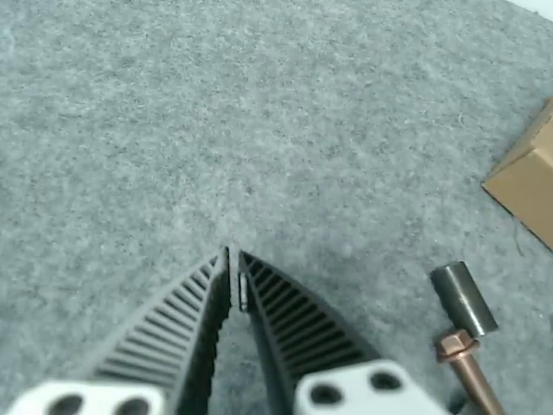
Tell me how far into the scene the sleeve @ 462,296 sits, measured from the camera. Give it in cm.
17.4cm or so.
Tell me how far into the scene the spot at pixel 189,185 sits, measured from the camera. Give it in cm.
18.1cm or so.
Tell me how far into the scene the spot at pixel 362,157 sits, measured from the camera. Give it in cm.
21.1cm or so.
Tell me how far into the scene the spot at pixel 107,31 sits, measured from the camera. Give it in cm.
19.9cm or so.
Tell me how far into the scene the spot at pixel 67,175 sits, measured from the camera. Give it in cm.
17.2cm or so.
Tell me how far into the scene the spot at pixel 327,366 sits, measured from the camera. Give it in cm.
8.5cm or so.
